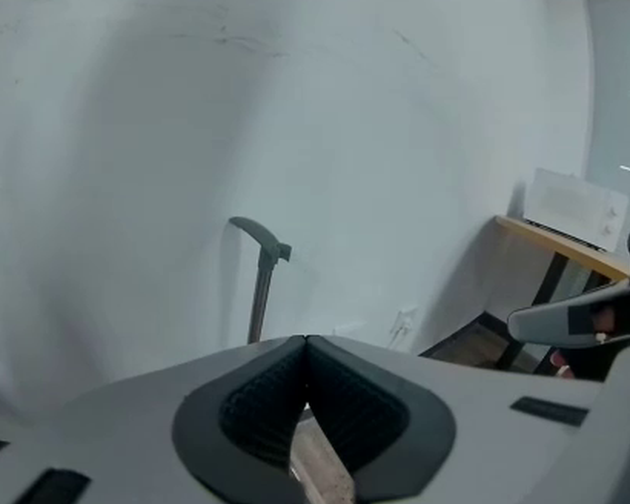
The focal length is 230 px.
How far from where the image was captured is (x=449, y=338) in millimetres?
1135

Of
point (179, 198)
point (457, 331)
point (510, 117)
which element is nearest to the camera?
point (179, 198)

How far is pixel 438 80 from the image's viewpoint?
0.411m

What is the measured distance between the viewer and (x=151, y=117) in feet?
0.706

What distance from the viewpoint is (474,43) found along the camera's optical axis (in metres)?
0.419

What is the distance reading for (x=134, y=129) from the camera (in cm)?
21.1

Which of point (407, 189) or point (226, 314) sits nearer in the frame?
point (226, 314)

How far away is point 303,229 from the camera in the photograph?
1.302 ft

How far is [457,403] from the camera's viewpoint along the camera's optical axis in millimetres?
57

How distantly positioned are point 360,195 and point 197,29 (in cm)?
37.4

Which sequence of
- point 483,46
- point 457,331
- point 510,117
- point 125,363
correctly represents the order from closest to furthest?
point 125,363 < point 483,46 < point 510,117 < point 457,331

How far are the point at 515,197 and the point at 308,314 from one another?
47.33 inches

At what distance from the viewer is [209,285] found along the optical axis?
35.0 centimetres

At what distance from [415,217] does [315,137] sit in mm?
343

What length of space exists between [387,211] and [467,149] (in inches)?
14.23

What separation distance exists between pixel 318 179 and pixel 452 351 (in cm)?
122.9

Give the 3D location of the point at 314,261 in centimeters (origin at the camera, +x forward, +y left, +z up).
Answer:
(43.9, 0.2, -1.9)

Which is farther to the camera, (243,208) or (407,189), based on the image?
(407,189)

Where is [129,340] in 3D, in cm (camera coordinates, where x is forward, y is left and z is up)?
(31.1, 30.2, -15.4)

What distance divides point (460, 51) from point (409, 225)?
0.480 meters

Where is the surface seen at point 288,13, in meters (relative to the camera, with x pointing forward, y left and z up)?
(0.227, 0.035, 0.337)

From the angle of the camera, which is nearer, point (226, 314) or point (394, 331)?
point (226, 314)

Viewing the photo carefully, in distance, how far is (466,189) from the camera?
63.9 cm
